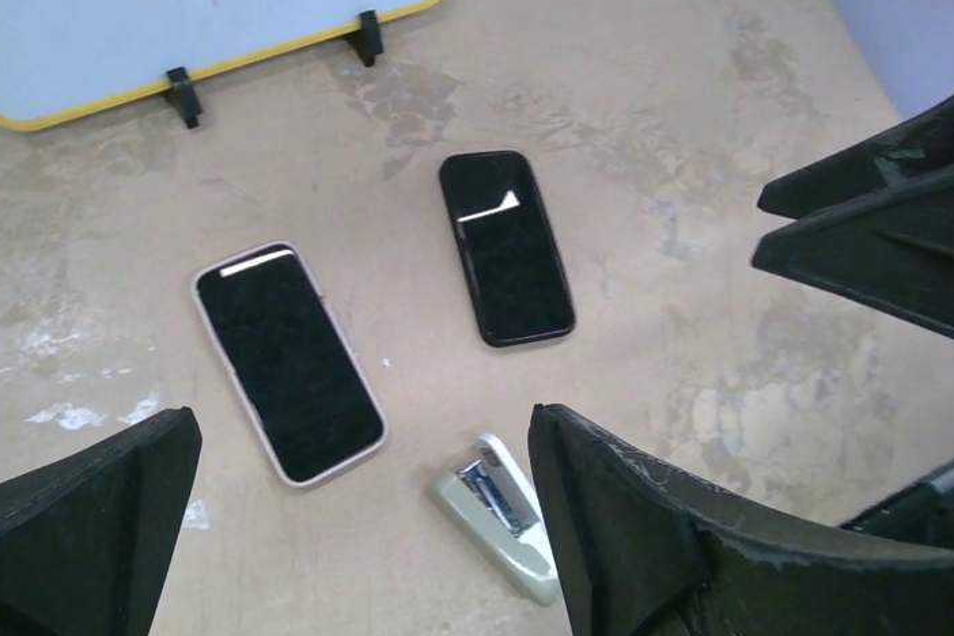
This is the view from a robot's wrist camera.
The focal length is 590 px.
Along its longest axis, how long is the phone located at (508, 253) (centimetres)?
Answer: 15.1
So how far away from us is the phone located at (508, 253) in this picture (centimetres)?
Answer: 43.1
